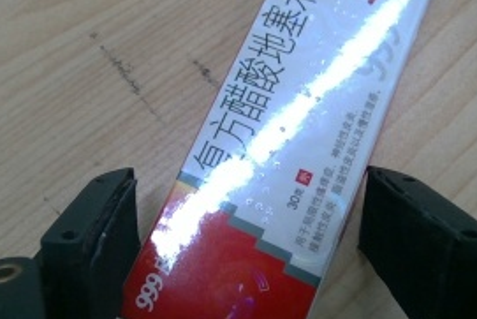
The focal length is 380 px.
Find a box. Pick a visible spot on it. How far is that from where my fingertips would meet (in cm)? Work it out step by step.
Where the fingertips would meet: at (244, 198), depth ≈ 11.4 cm
Box: at (231, 267), depth ≈ 7.9 cm
Ahead = object depth − fingertip depth = 7.9 − 11.4 = -3.5 cm
Right of the fingertips ≈ -0.5 cm
Down from the fingertips ≈ 1.2 cm
Distance = √(ahead² + right² + down²) = √((-3.5)² + (-0.5)² + 1.2²) = 3.7 cm
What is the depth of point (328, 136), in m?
0.085
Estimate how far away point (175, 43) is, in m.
0.127
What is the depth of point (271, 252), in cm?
8.0
